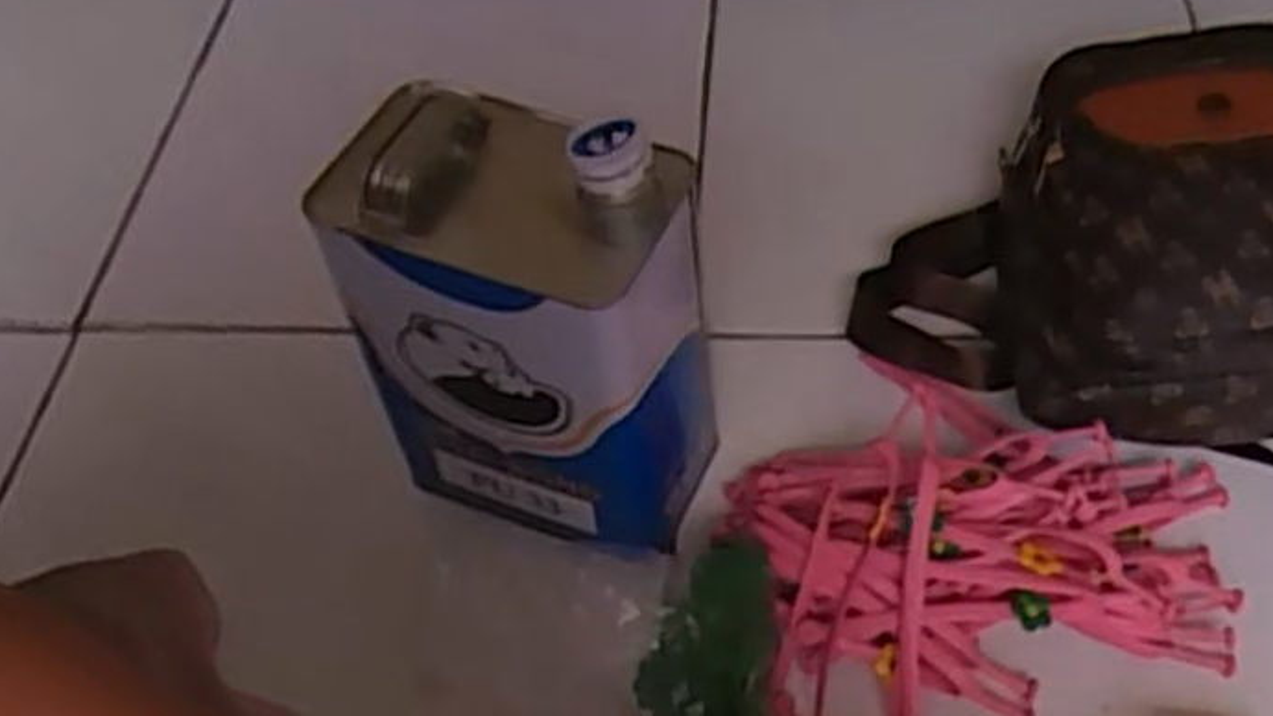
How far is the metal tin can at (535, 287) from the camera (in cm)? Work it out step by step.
Edges: (508, 101), (511, 521)
True size ≈ 22.5 cm
Size in the image = √((511 - 508)² + (521 - 101)²) = 420 px
Focal length ≈ 1320 px
Depth = focal length × true size / size in the image = 1320 × 22.5 / 420 = 70.7 cm
